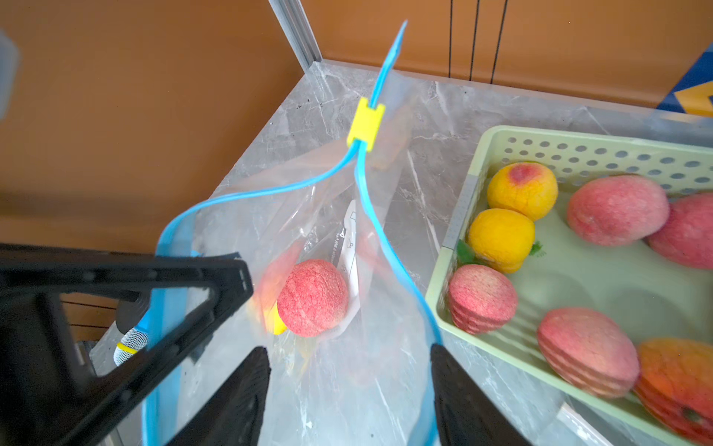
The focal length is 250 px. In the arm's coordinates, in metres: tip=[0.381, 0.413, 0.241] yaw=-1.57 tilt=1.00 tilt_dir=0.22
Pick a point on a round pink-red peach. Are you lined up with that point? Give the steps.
Round pink-red peach: at (312, 297)
Where the gripper would land if it went straight down: (413, 365)
Gap right in the image ≈ -0.078 m
Gap up in the image ≈ 0.052 m
Image right, in the arm's axes = (cos(yaw), sin(yaw)) = (cos(-1.57), sin(-1.57)) = (0.001, -1.000)
Image up, in the arm's axes = (-sin(yaw), cos(yaw)) = (1.000, 0.001)
Move = gap right × image right + gap up × image up = -0.078 × (0.001, -1.000) + 0.052 × (1.000, 0.001) = (0.052, 0.078) m
Goal = tip + move = (0.381, 0.413) + (0.052, 0.078) = (0.433, 0.491) m
Distance to move = √(0.052² + 0.078²) = 0.094 m
Lined up (within 0.02 m)? 0.094 ≥ 0.02, so no
